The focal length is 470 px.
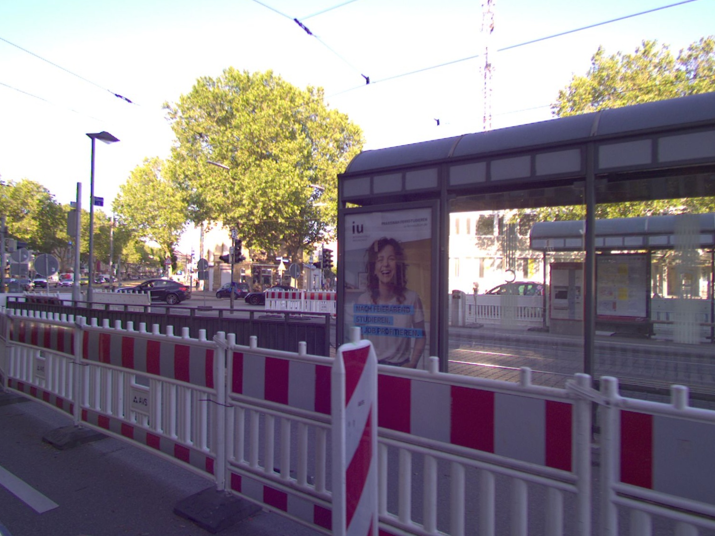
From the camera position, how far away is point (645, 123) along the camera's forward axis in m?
3.95

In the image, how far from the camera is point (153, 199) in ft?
213

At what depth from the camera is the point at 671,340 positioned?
11.9 meters

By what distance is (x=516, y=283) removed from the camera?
450 centimetres

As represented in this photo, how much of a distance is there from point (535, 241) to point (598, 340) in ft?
30.1

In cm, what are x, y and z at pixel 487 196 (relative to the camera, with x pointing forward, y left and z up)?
(611, -167, 90)

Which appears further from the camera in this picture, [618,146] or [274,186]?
[274,186]

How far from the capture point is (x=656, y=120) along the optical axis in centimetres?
398

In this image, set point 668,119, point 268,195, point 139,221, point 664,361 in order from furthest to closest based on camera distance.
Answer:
point 139,221
point 268,195
point 664,361
point 668,119

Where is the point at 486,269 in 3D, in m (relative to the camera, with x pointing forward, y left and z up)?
(4.68, -1.27, -0.02)

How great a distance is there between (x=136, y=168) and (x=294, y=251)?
31.0 metres

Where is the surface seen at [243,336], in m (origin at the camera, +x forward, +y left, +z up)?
(6.70, 1.63, -0.96)

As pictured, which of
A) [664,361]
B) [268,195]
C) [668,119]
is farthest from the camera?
[268,195]

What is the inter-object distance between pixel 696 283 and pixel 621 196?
6.02 feet

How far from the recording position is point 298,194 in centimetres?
4580

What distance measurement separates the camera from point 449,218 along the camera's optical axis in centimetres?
488

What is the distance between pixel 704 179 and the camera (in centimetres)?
502

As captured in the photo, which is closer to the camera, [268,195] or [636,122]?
[636,122]

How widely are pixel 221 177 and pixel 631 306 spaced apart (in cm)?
3350

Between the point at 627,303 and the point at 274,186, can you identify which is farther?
the point at 274,186

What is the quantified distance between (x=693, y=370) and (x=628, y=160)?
6.46 metres

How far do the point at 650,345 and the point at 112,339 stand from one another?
1169 centimetres

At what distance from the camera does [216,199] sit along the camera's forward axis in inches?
1653
